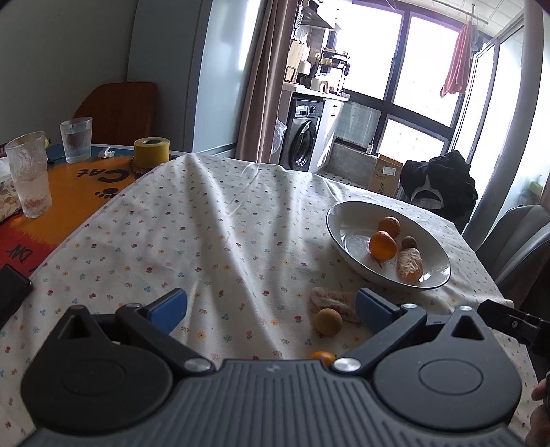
Pick the larger one by real-world size: the small orange fruit @ [382, 247] or the brownish round fruit @ [327, 322].
The small orange fruit.
Which way does the white plate @ [352, 222] have to go in the picture to reach the brownish round fruit @ [327, 322]? Up or down?
Down.
Is the brownish round fruit @ [327, 322] a place that the white plate @ [352, 222] reaches by moving closer to the camera or farther from the camera?
Closer.
